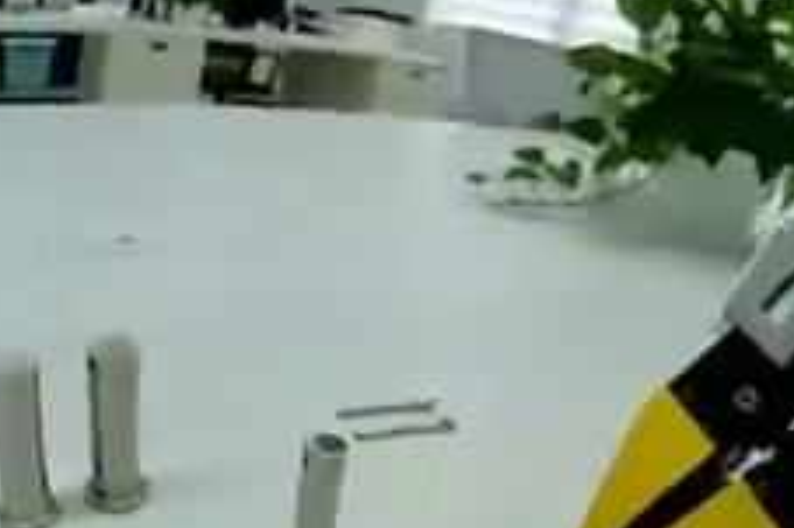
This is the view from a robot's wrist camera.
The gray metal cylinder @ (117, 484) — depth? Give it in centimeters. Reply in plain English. It's roughly 24.7 cm from the lens.
